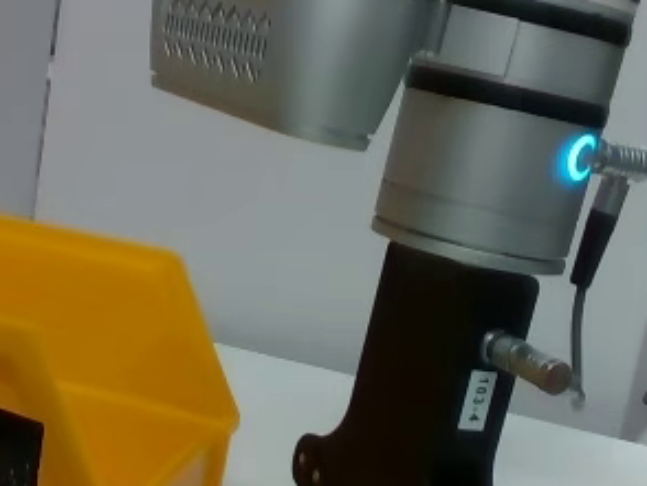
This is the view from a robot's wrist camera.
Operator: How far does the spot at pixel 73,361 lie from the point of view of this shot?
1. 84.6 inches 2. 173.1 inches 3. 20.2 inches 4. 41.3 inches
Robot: 3
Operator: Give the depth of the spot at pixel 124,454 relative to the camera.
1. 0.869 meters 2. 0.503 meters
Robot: 2
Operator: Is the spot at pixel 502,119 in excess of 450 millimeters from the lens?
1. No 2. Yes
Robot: 1
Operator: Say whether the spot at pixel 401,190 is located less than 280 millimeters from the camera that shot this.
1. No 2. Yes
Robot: 1
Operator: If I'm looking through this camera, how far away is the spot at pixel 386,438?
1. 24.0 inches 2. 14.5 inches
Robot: 2
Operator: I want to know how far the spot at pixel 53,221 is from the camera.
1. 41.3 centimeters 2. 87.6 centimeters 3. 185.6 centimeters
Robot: 2
